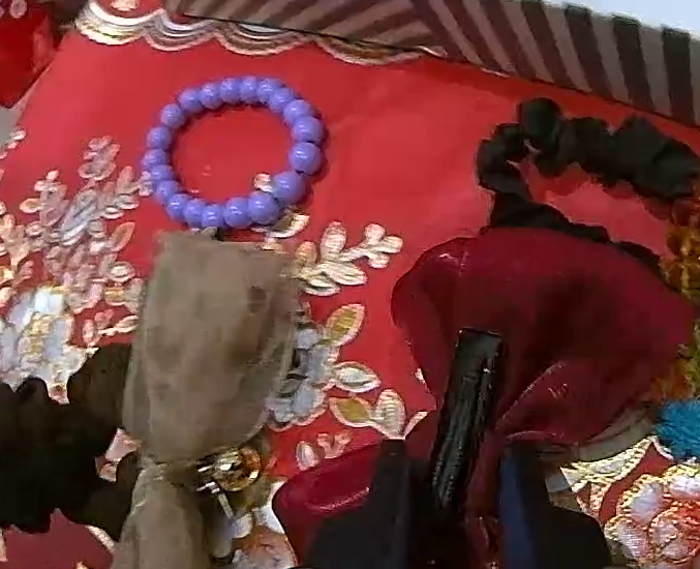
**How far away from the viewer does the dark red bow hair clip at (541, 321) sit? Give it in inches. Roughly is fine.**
4 inches

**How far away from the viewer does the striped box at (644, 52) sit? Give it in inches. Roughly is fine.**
5 inches

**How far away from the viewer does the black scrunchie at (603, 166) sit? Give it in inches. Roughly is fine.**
5 inches

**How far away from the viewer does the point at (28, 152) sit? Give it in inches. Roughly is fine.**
10 inches

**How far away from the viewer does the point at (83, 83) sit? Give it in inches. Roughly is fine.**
11 inches

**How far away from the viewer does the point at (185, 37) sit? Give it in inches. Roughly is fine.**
10 inches

